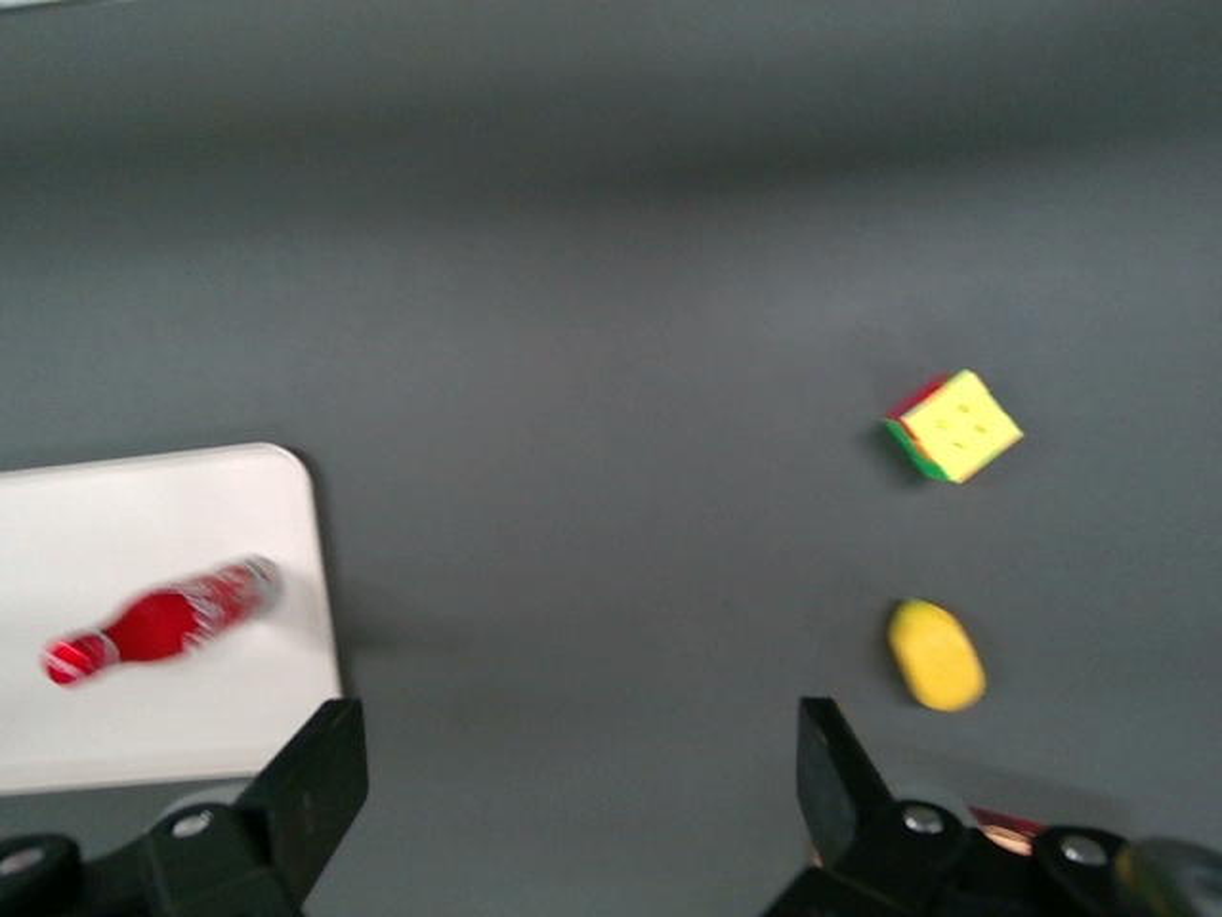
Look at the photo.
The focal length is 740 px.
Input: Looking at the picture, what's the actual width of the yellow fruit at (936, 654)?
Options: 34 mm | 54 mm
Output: 54 mm
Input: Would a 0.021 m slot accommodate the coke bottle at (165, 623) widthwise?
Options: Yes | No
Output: No
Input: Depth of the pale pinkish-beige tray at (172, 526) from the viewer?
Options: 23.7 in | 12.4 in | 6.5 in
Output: 23.7 in
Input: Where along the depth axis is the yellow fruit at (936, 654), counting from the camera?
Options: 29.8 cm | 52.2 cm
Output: 52.2 cm
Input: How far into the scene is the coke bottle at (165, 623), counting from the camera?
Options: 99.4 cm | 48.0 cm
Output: 48.0 cm
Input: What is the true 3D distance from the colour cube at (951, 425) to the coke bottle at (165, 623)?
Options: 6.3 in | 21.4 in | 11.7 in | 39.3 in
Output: 21.4 in
